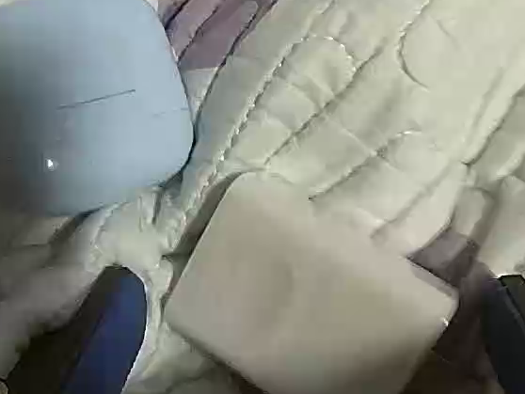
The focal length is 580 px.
Q1. I'm about to grab the white block. How wide is it? (in inches) Leave out the unit.
A1. 2.0

Q2. How far does the camera sit from the white block? (in inches) Leave out the unit.
A2. 4.4

